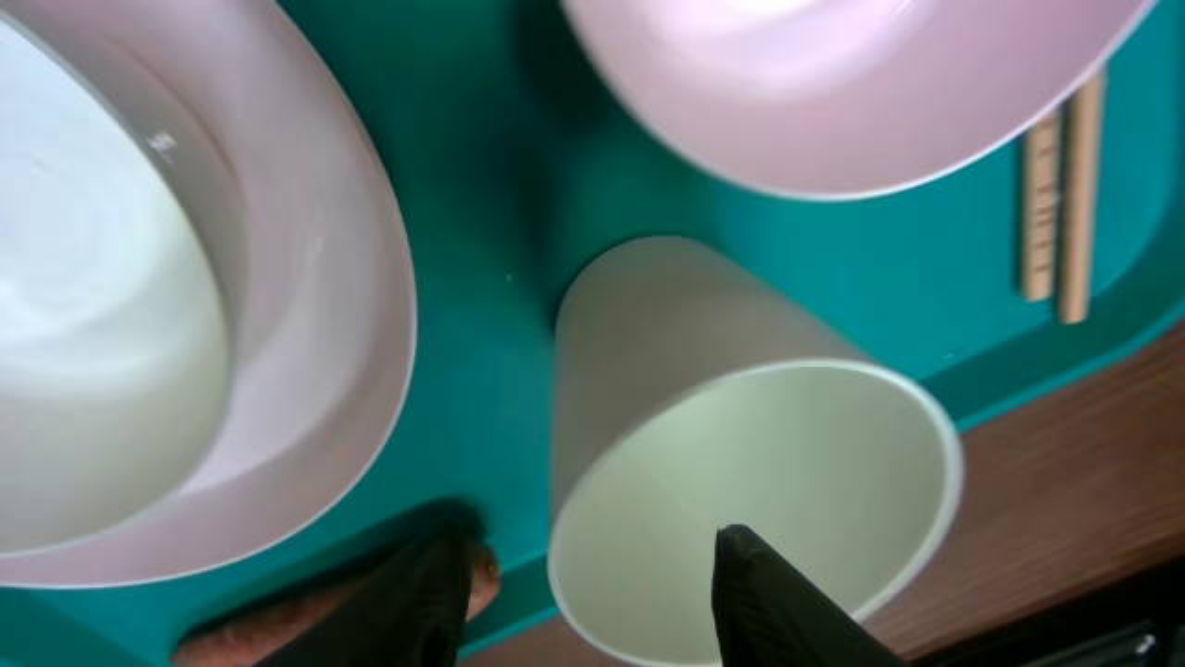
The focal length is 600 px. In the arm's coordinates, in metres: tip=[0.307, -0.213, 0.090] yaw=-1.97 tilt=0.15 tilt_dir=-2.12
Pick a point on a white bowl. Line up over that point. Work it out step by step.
White bowl: pixel (828, 119)
Going straight down, the gripper lands at: (578, 495)
Offset right in the image ≈ 0.065 m
Offset up in the image ≈ 0.055 m
Image right, in the arm's axes = (cos(yaw), sin(yaw)) = (cos(-1.97), sin(-1.97)) = (-0.389, -0.921)
Image up, in the arm's axes = (-sin(yaw), cos(yaw)) = (0.921, -0.389)
Move = offset right × image right + offset up × image up = 0.065 × (-0.389, -0.921) + 0.055 × (0.921, -0.389) = (0.025, -0.081) m
Target = tip + move = (0.307, -0.213) + (0.025, -0.081) = (0.332, -0.294) m
Distance to move = √(0.025² + (-0.081)²) = 0.085 m
Lined up already (within 0.02 m)? 0.085 ≥ 0.02, so no
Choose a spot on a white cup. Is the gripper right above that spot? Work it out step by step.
White cup: pixel (669, 351)
Going straight down, the gripper lands at: (578, 495)
Offset right in the image ≈ 0.018 m
Offset up in the image ≈ 0.021 m
Image right, in the arm's axes = (cos(yaw), sin(yaw)) = (cos(-1.97), sin(-1.97)) = (-0.389, -0.921)
Image up, in the arm's axes = (-sin(yaw), cos(yaw)) = (0.921, -0.389)
Move = offset right × image right + offset up × image up = 0.018 × (-0.389, -0.921) + 0.021 × (0.921, -0.389) = (0.012, -0.025) m
Target = tip + move = (0.307, -0.213) + (0.012, -0.025) = (0.319, -0.238) m
Distance to move = √(0.012² + (-0.025)²) = 0.028 m
Lined up (within 0.02 m)? 0.028 ≥ 0.02, so no
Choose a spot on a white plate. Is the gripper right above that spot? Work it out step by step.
White plate: pixel (204, 67)
Going straight down, the gripper lands at: (578, 495)
Offset right in the image ≈ -0.072 m
Offset up in the image ≈ 0.065 m
Image right, in the arm's axes = (cos(yaw), sin(yaw)) = (cos(-1.97), sin(-1.97)) = (-0.389, -0.921)
Image up, in the arm's axes = (-sin(yaw), cos(yaw)) = (0.921, -0.389)
Move = offset right × image right + offset up × image up = -0.072 × (-0.389, -0.921) + 0.065 × (0.921, -0.389) = (0.088, 0.041) m
Target = tip + move = (0.307, -0.213) + (0.088, 0.041) = (0.395, -0.172) m
Distance to move = √(0.088² + 0.041²) = 0.097 m
Lined up (within 0.02 m)? 0.097 ≥ 0.02, so no
